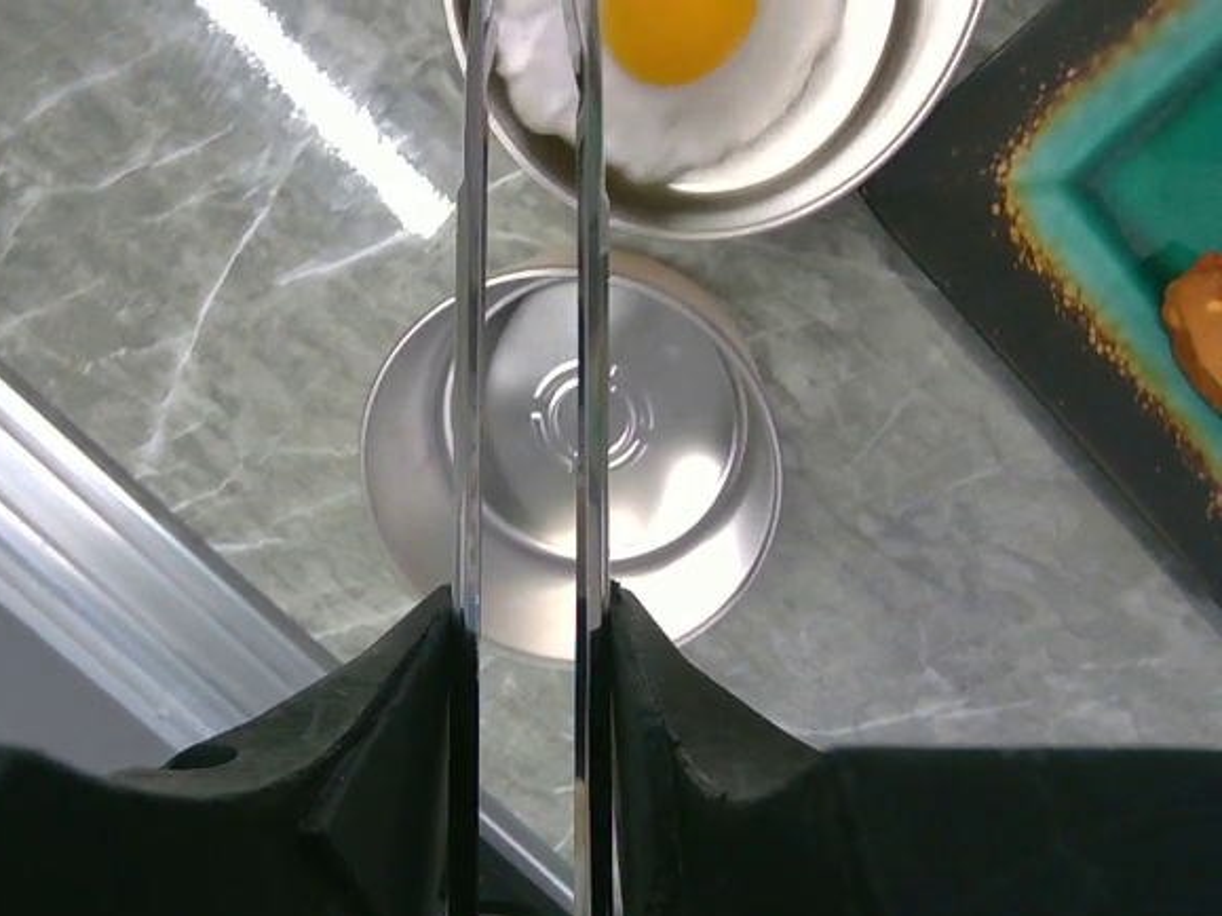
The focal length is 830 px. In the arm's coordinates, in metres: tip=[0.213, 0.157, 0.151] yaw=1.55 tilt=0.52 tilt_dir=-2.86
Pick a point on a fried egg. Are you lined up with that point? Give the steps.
Fried egg: at (703, 74)
Spot straight below the gripper: (619, 407)
Offset right in the picture ≈ 0.023 m
Offset up in the picture ≈ 0.094 m
Picture right, in the arm's axes = (cos(yaw), sin(yaw)) = (cos(1.55), sin(1.55)) = (0.021, 1.000)
Picture up, in the arm's axes = (-sin(yaw), cos(yaw)) = (-1.000, 0.021)
Move = offset right × picture right + offset up × picture up = 0.023 × (0.021, 1.000) + 0.094 × (-1.000, 0.021) = (-0.094, 0.025) m
Goal = tip + move = (0.213, 0.157) + (-0.094, 0.025) = (0.119, 0.182) m
Length of the move = √((-0.094)² + 0.025²) = 0.097 m
Lined up (within 0.02 m)? 0.097 ≥ 0.02, so no
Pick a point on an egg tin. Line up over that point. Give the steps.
Egg tin: at (695, 452)
Spot straight below the gripper: (619, 407)
Offset right in the picture ≈ 0.025 m
Offset up in the picture ≈ -0.013 m
Picture right, in the arm's axes = (cos(yaw), sin(yaw)) = (cos(1.55), sin(1.55)) = (0.021, 1.000)
Picture up, in the arm's axes = (-sin(yaw), cos(yaw)) = (-1.000, 0.021)
Move = offset right × picture right + offset up × picture up = 0.025 × (0.021, 1.000) + (-0.013) × (-1.000, 0.021) = (0.014, 0.025) m
Goal = tip + move = (0.213, 0.157) + (0.014, 0.025) = (0.227, 0.182) m
Length of the move = √(0.014² + 0.025²) = 0.029 m
Lined up already (within 0.02 m)? 0.029 ≥ 0.02, so no
